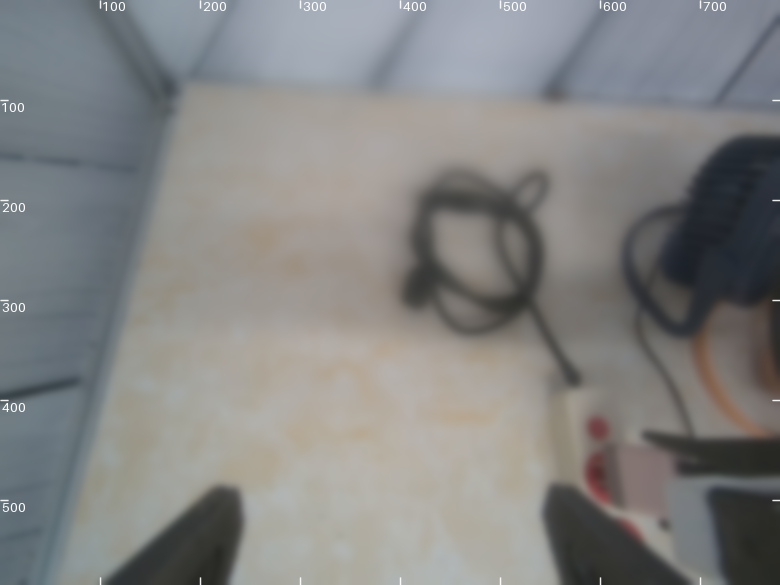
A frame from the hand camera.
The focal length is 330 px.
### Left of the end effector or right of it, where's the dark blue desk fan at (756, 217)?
right

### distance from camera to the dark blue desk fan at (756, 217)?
about 22.7 centimetres

